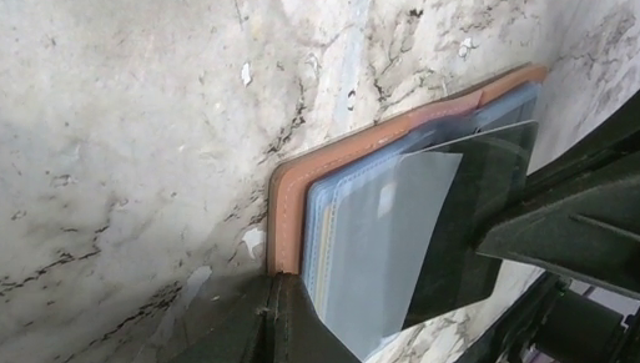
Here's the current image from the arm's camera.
Question: In this picture, how far from the camera is the spot at 139,328?
A: 244 millimeters B: 118 millimeters C: 507 millimeters
Answer: B

Question: Can you tell how far the spot at 140,243 is from the camera?
A: 109 millimeters B: 210 millimeters
Answer: A

Question: distance camera the spot at 422,348
A: 285 millimeters B: 132 millimeters C: 616 millimeters
Answer: A

Question: What is the true 3D distance from the spot at 443,266 to the spot at 140,243?
A: 130 millimeters B: 255 millimeters
Answer: A

Question: I need to know: is the spot at 212,206 over 200 millimeters from the camera?
A: No B: Yes
Answer: A

